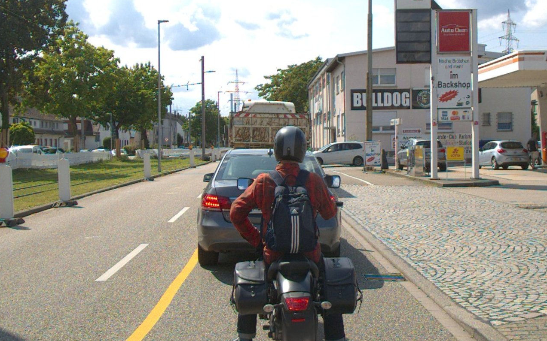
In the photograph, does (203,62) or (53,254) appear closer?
(53,254)

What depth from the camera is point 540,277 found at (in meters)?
7.73

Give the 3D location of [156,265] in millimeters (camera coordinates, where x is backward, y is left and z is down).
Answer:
(-9002, 1503, 1169)

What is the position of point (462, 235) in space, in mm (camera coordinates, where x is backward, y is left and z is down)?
(-11137, -3034, 998)

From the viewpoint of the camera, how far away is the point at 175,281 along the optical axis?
811cm

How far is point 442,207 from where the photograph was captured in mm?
15862

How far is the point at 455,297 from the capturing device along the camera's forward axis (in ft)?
23.0

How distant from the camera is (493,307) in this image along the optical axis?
6534 millimetres

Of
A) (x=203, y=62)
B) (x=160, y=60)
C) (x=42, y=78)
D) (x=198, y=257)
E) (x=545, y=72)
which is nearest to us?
(x=198, y=257)

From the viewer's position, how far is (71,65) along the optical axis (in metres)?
55.2

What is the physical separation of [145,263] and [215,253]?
43.7 inches

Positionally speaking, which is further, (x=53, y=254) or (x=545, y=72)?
(x=545, y=72)

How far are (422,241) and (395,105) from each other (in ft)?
130

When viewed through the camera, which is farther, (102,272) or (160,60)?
(160,60)

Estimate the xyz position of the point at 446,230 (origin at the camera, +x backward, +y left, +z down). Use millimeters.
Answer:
(-11963, -2986, 987)

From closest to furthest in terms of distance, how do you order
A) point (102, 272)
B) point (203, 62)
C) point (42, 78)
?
1. point (102, 272)
2. point (42, 78)
3. point (203, 62)

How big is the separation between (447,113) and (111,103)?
176 feet

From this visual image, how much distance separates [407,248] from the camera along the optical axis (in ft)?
33.9

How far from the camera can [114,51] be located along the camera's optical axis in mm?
62746

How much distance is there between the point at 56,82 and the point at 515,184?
40.2 metres

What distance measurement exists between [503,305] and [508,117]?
56.6 metres

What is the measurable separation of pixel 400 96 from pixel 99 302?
44.4 metres

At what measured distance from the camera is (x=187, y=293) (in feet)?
24.8
